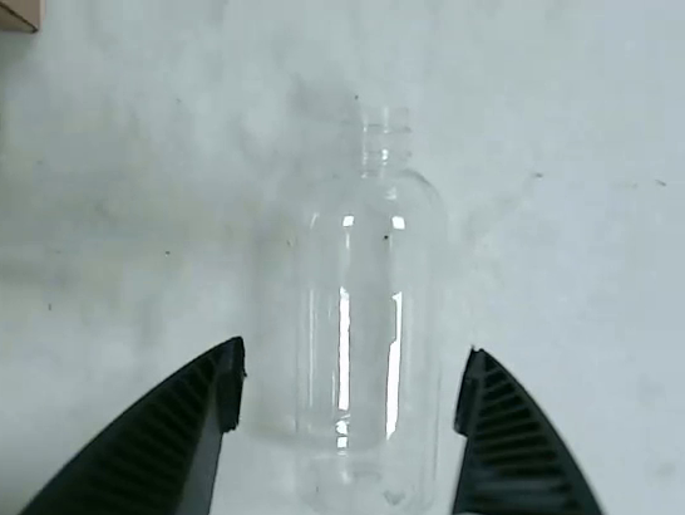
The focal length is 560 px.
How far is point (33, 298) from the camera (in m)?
0.178
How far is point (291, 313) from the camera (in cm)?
18.4
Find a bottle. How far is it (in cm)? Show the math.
Pixel: (371, 241)
Edge pixels: (298, 313), (436, 318)
Apparent size = sqrt((436 - 298)**2 + (318 - 313)**2) = 138 px
Real size ~ 4.6 cm
Distance from the camera = focal length * real size / apparent size = 560 * 4.6 / 138 = 18.7 cm
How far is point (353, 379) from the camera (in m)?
0.190
